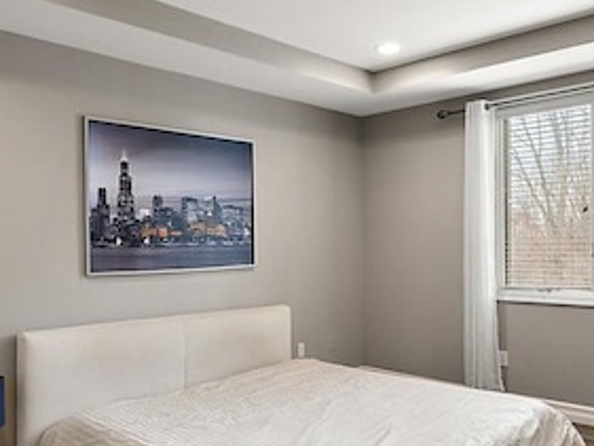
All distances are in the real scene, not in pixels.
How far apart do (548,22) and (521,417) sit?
7.71 ft

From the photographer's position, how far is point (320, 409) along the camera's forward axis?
3.09m

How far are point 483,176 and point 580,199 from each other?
2.26 feet

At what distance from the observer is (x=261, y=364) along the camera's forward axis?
166 inches

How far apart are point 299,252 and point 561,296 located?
199cm

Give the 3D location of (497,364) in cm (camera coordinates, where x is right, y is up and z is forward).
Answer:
(150, -106, 444)

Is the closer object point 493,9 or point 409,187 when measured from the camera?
point 493,9

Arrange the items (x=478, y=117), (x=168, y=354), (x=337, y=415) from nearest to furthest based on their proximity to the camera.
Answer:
(x=337, y=415)
(x=168, y=354)
(x=478, y=117)

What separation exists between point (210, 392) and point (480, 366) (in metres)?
2.13

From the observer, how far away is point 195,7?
3.33m

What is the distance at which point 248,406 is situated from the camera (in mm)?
3167

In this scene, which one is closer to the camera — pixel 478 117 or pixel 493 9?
pixel 493 9

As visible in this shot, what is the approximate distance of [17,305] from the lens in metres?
3.23

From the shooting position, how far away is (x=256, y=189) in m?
4.51

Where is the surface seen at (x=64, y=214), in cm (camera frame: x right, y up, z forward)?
(-136, 5, 345)

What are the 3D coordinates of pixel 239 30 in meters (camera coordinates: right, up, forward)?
(-0.35, 1.18, 3.68)

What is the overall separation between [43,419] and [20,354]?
366mm

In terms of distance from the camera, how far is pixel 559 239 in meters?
4.35

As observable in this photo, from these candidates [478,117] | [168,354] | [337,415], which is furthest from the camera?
[478,117]

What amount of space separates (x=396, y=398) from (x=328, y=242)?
2.03 m

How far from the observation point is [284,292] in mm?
4720

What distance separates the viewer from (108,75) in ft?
12.1
